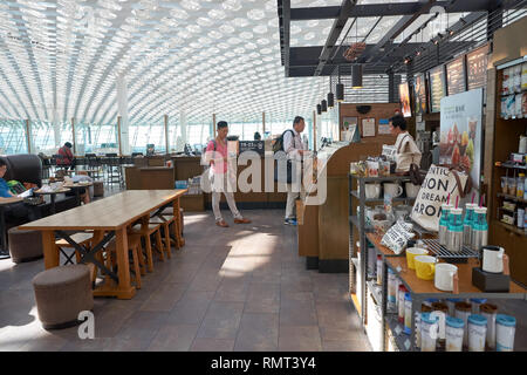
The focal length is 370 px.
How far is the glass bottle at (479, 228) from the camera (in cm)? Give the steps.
Opposite edges: (479, 206), (478, 250)
Real size ≈ 21.2 cm
Size in pixels = √((479 - 478)² + (250 - 206)²) = 44 px
Distance from the camera = focal length · real size / size in pixels = 370 · 21.2 / 44 = 178.3 cm
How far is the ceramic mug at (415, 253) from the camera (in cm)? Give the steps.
Opposite edges: (405, 253), (428, 253)
Real size ≈ 11.3 cm
Size in pixels = 428 - 405 = 23 px
Distance from the camera = focal length · real size / size in pixels = 370 · 11.3 / 23 = 181.8 cm
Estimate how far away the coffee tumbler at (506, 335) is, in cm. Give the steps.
Opposite edges: (505, 314), (505, 351)
Real size ≈ 15.2 cm
Size in pixels = 351 - 314 = 37 px
Distance from the camera = focal length · real size / size in pixels = 370 · 15.2 / 37 = 152.0 cm
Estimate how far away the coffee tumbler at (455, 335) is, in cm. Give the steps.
Opposite edges: (454, 316), (454, 351)
Real size ≈ 14.4 cm
Size in pixels = 351 - 316 = 35 px
Distance from the camera = focal length · real size / size in pixels = 370 · 14.4 / 35 = 152.2 cm
